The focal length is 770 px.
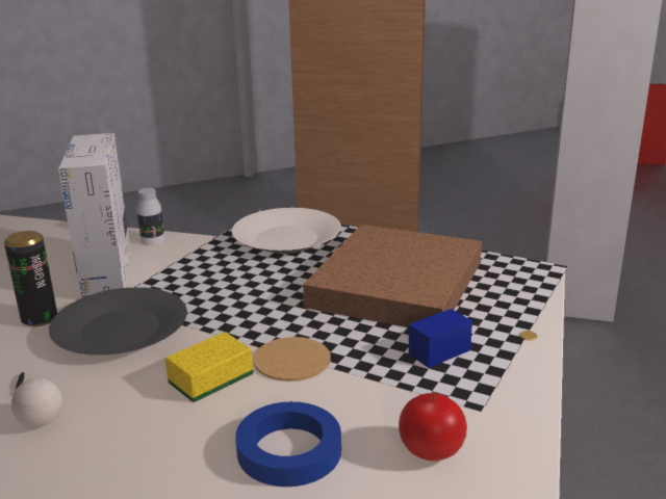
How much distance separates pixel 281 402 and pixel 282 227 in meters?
0.571

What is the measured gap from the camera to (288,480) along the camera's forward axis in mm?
786

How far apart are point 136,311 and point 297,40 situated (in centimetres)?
147.8

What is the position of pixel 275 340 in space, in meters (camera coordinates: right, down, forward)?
(-0.079, 0.125, 1.044)

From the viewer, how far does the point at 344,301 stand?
43.35 inches

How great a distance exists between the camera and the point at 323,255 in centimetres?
130.2

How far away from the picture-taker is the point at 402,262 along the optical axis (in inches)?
46.37

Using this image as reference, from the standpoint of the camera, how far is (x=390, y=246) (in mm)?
1231

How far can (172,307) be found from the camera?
1.114 m

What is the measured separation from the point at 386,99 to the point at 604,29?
64.8 cm

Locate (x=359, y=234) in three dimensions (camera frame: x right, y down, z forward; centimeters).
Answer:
(4.4, -2.5, 127.9)

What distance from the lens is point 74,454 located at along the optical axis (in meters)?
0.837

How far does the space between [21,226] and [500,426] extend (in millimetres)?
1008

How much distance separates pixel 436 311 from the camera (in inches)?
41.30

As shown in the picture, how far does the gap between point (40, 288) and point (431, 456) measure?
61.0 centimetres

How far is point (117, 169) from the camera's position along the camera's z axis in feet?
4.053

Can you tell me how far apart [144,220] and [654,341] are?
5.324 ft

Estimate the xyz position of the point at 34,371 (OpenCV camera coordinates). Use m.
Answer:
(-0.393, 0.161, 0.990)
